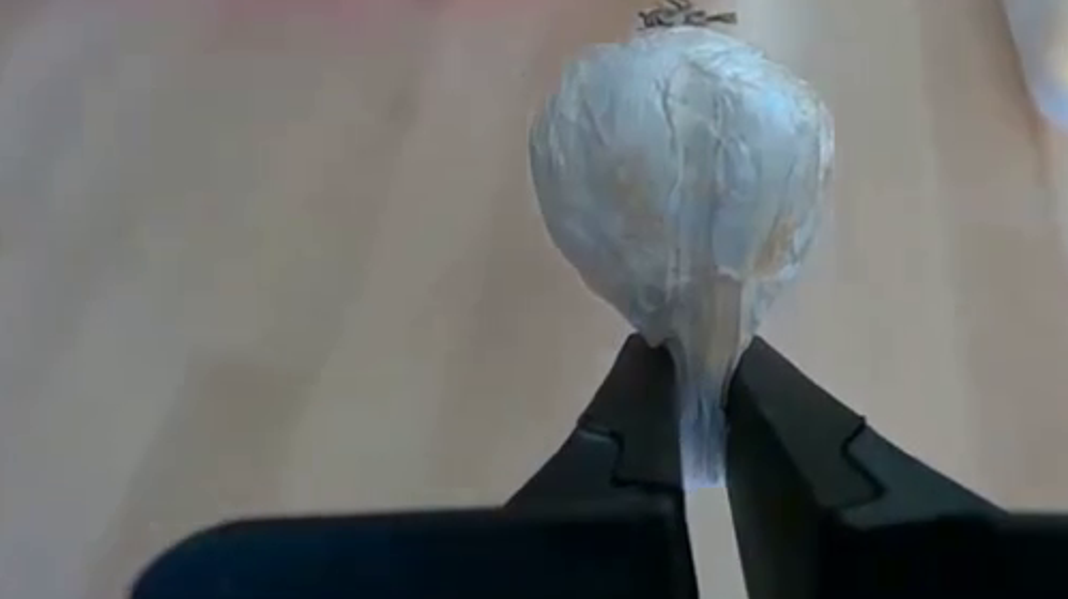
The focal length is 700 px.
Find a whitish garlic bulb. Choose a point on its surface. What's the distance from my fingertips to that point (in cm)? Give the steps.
Where the fingertips would meet: at (694, 372), depth ~ 10.9 cm
Whitish garlic bulb: at (683, 131), depth ~ 8.2 cm
Ahead = object depth - fingertip depth = 8.2 - 10.9 = -2.7 cm
Right of the fingertips ~ -0.4 cm
Down from the fingertips ~ -3.3 cm
Total distance = sqrt(ahead**2 + right**2 + down**2) = sqrt((-2.7)**2 + (-0.4)**2 + (-3.3)**2) = 4.3 cm
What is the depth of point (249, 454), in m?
0.23
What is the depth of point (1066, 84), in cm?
30.9
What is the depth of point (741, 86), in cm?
8.2
